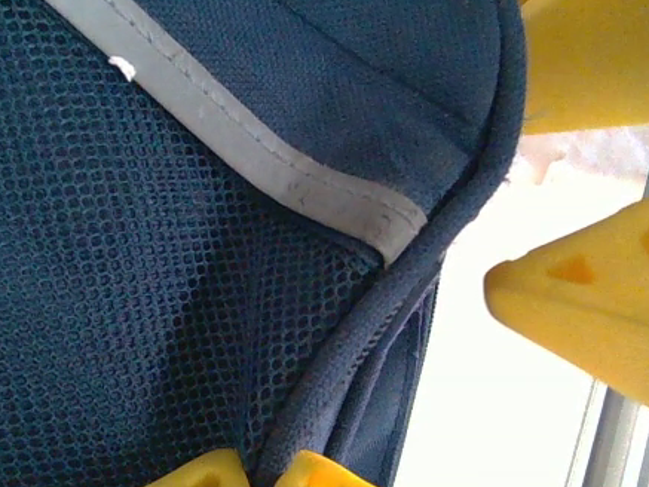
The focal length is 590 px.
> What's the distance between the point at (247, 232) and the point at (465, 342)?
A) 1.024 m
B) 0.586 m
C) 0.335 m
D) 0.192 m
D
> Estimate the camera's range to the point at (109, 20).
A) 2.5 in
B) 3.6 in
B
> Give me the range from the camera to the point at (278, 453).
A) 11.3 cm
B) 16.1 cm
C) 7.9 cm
C
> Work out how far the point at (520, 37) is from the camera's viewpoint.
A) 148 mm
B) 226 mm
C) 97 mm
C
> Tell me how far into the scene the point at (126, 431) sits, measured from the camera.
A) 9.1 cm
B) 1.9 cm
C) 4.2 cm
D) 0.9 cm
A
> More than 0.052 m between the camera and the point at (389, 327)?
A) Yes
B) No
A
